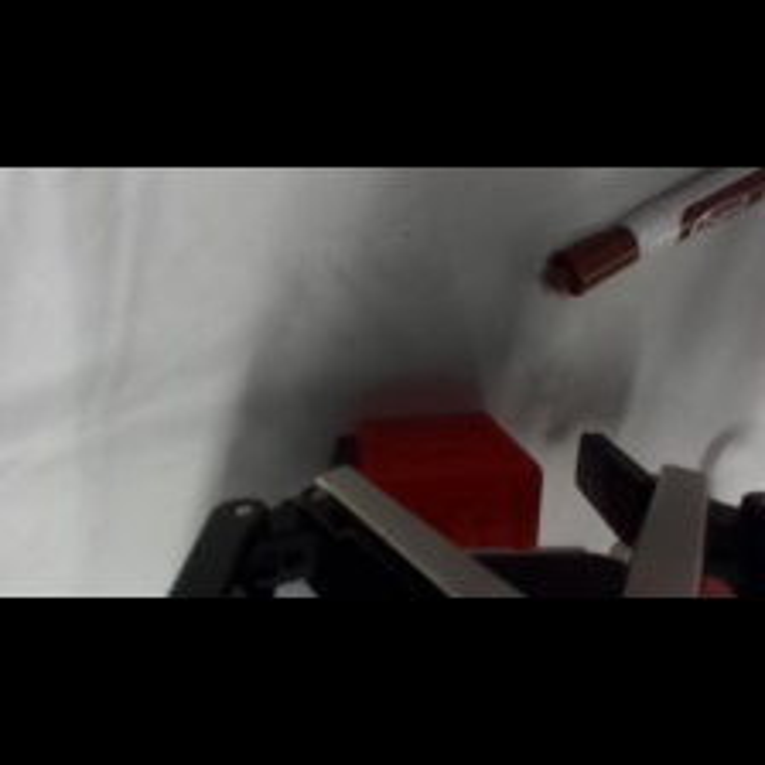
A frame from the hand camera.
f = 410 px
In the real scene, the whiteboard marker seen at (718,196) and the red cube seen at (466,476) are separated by 0.14 meters, point to point.
